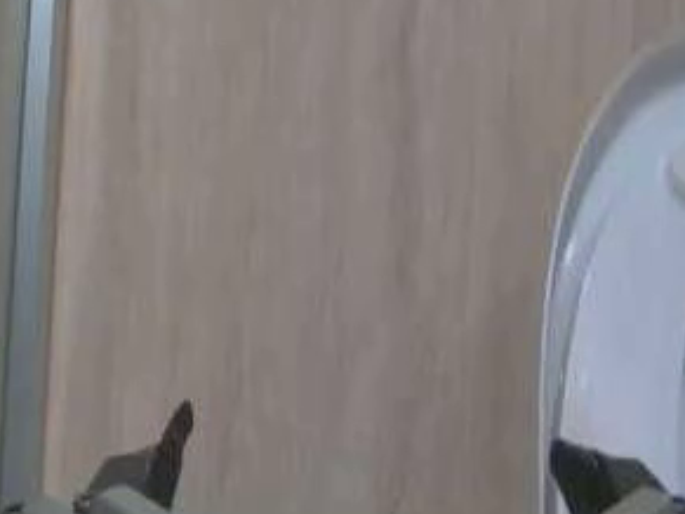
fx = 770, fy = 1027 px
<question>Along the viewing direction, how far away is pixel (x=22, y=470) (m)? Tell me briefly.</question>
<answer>0.748 meters or so.</answer>
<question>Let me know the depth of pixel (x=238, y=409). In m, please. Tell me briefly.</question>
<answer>Roughly 0.799 meters.</answer>
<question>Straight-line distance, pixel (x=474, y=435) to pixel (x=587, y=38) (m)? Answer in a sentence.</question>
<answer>I'd say 0.350 meters.</answer>
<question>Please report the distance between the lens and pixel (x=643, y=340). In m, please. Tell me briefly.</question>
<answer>About 0.508 meters.</answer>
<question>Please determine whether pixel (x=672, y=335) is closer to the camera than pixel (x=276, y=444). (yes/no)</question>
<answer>yes</answer>
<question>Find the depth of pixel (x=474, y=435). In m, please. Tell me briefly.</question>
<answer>Estimated at 0.820 meters.</answer>
